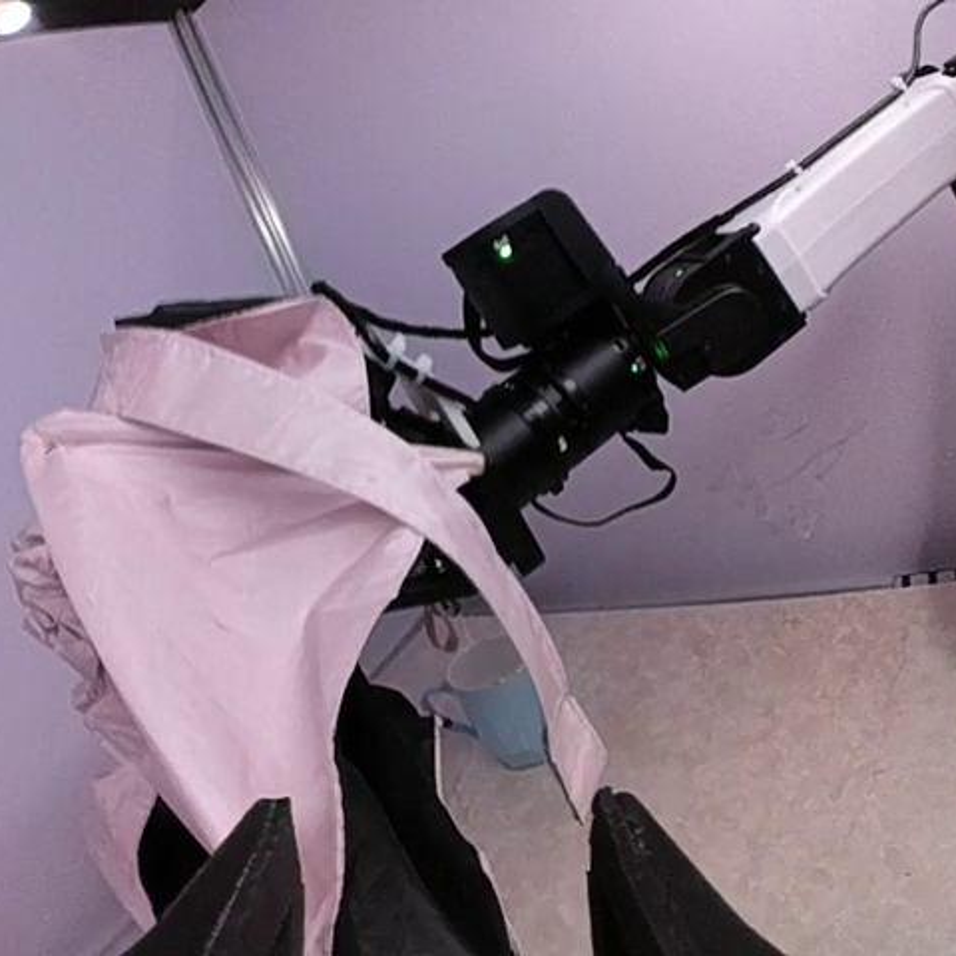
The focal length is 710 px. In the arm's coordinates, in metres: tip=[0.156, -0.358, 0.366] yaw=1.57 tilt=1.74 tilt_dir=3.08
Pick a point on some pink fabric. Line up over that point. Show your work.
Pink fabric: pixel (216, 538)
Spot straight below the gripper: below the image
Gap right in the image ≈ -0.051 m
Gap up in the image ≈ 0.092 m
Image right, in the arm's axes = (cos(yaw), sin(yaw)) = (cos(1.57), sin(1.57)) = (0.001, 1.000)
Image up, in the arm's axes = (-sin(yaw), cos(yaw)) = (-1.000, 0.001)
Move = gap right × image right + gap up × image up = -0.051 × (0.001, 1.000) + 0.092 × (-1.000, 0.001) = (-0.092, -0.051) m
Target = tip + move = (0.156, -0.358) + (-0.092, -0.051) = (0.064, -0.409) m
Distance to move = √((-0.092)² + (-0.051)²) = 0.105 m
Lined up before moving (within 0.02 m)? 0.105 ≥ 0.02, so no
